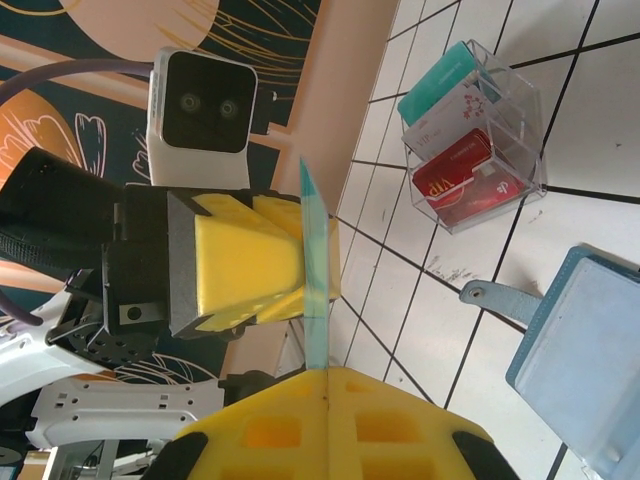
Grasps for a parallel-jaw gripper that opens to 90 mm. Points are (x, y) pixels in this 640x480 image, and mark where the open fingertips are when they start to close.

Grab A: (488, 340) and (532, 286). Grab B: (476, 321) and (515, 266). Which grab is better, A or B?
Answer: B

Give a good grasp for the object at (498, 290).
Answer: [[482, 328], [511, 264]]

